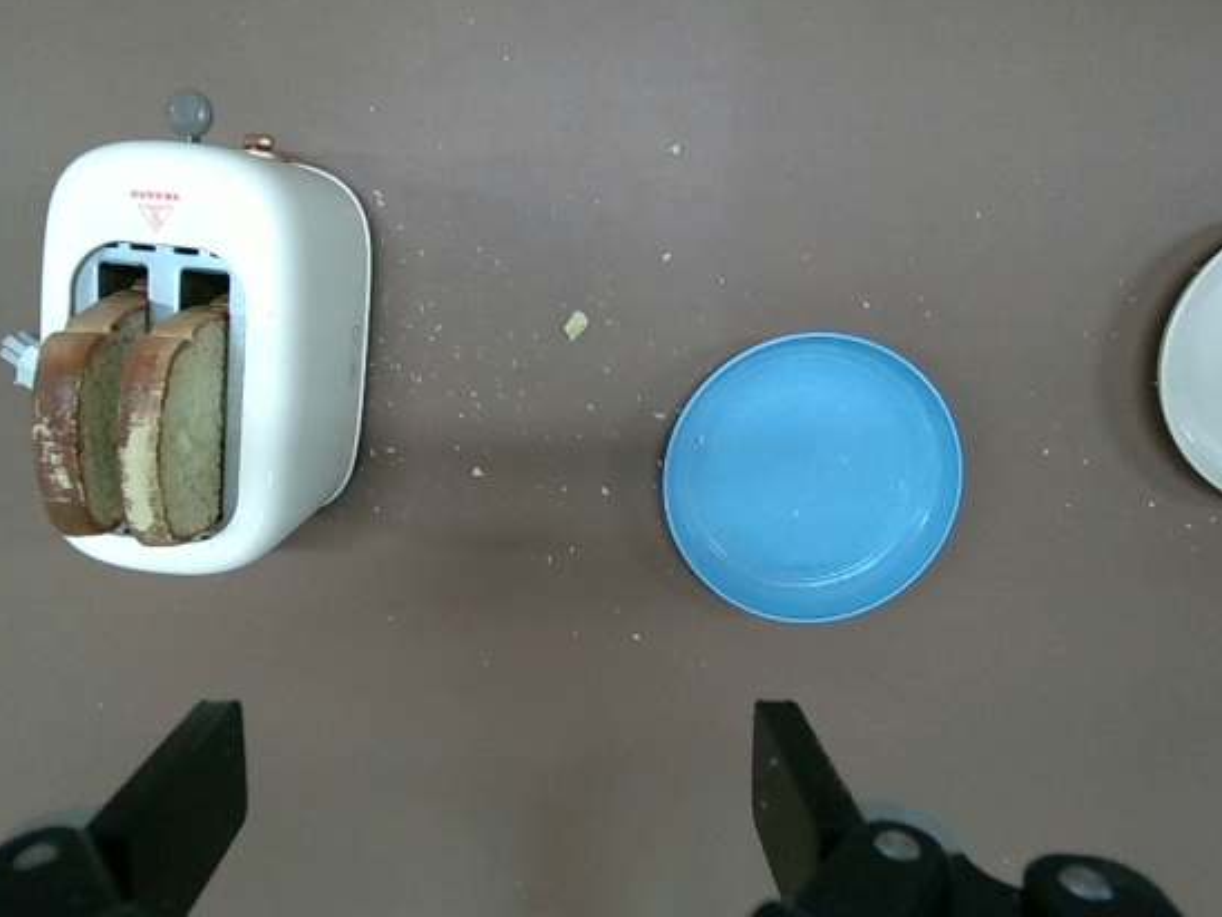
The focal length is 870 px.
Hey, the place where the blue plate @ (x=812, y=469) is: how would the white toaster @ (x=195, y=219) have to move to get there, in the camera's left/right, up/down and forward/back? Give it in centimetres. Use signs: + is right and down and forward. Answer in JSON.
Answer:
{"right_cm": 35.0, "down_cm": 13.6, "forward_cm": 17.1}
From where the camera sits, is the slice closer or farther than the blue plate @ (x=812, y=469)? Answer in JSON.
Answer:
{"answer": "closer"}
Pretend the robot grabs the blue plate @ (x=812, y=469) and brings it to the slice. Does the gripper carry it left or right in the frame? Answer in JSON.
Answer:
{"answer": "left"}
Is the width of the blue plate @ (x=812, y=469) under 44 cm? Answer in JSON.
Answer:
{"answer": true}
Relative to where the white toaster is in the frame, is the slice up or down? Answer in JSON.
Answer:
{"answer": "down"}
